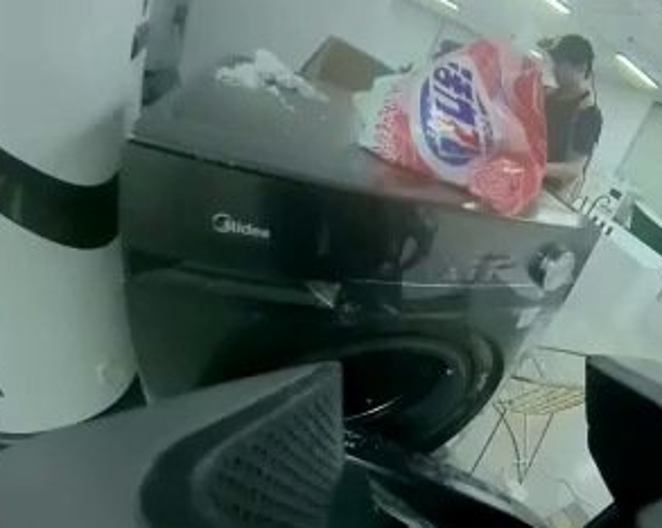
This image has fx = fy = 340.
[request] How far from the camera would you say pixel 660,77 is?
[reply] 2.811 meters
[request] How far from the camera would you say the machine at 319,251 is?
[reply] 0.312 meters
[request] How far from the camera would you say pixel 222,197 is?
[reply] 0.276 meters
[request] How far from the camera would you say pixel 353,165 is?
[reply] 0.325 meters
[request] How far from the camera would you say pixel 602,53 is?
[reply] 3.069 meters
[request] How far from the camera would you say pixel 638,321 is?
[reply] 2.196 meters
